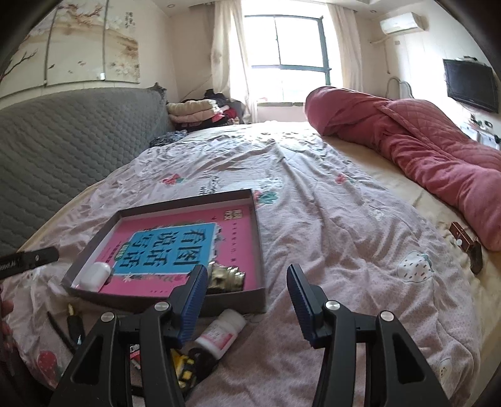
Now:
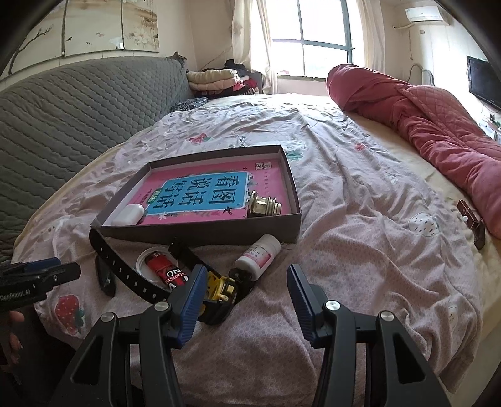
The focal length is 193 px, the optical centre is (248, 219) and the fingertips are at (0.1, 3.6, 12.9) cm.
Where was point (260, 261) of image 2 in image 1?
[219, 343]
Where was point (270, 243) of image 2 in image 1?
[232, 320]
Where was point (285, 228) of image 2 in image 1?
[249, 300]
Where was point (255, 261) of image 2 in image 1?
[214, 343]
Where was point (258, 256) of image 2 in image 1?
[217, 338]
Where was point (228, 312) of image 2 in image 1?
[188, 393]
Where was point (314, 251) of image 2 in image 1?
[283, 325]
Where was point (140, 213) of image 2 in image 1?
[106, 274]
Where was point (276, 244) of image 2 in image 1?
[238, 321]
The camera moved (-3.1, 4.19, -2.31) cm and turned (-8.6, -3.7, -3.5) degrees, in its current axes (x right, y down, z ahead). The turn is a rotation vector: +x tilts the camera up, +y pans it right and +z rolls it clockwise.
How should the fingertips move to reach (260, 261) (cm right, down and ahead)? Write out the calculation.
In image 1: (219, 343)
Lens distortion: too large to triangulate
Depth by eye ≈ 17.4 cm
Right of the camera = (x - centre x) · depth / focal length = (260 - 248) · 17.4 / 193 = 1.1 cm
Down from the camera = (y - centre y) · depth / focal length = (261 - 219) · 17.4 / 193 = 3.8 cm
Offset = (right, down, depth) - fingertips = (1.1, 3.8, 17.4) - (0.1, 3.6, 12.9) = (1.0, 0.2, 4.5) cm
Is that point where the fingertips would close? no
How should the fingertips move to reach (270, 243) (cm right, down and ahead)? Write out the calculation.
In image 1: (232, 320)
Lens distortion: too large to triangulate
Depth by eye ≈ 19.0 cm
Right of the camera = (x - centre x) · depth / focal length = (270 - 248) · 19.0 / 193 = 2.2 cm
Down from the camera = (y - centre y) · depth / focal length = (243 - 219) · 19.0 / 193 = 2.4 cm
Offset = (right, down, depth) - fingertips = (2.2, 2.4, 19.0) - (0.1, 3.6, 12.9) = (2.1, -1.2, 6.1) cm
Is that point where the fingertips would close? no
